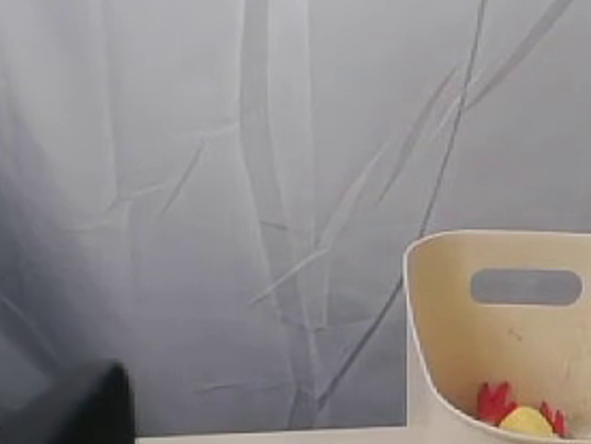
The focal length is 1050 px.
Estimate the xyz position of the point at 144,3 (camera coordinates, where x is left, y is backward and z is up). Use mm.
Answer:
(110, -778, 160)

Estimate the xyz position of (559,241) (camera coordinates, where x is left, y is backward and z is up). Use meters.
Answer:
(-0.176, -0.692, -0.013)

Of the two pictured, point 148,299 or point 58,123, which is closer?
point 58,123

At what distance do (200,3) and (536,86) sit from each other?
262 mm

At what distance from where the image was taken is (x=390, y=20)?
77.4 cm

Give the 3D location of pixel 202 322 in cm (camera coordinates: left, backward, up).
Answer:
(7.6, -89.6, -8.3)

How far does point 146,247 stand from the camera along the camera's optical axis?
2.850 ft

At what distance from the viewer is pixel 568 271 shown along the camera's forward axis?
70.2 centimetres

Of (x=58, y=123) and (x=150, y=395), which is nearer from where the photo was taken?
(x=58, y=123)

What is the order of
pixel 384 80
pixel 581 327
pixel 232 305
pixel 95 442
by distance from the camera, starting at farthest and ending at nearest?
pixel 232 305, pixel 384 80, pixel 581 327, pixel 95 442

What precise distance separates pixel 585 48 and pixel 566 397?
0.867ft

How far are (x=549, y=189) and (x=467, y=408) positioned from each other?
208 mm

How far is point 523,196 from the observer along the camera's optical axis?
83.5 cm

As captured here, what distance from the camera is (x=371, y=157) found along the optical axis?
0.820 metres

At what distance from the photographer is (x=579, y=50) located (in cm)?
78.7

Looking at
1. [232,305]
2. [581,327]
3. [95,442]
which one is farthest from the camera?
[232,305]

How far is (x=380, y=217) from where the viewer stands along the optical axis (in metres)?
0.842

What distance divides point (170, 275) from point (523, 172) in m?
0.299

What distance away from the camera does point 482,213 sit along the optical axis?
84.1 centimetres

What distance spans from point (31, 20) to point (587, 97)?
0.424m

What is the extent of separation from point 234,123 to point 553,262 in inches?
10.59

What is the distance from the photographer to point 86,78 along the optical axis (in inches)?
31.85

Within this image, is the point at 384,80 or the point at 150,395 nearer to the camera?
the point at 384,80
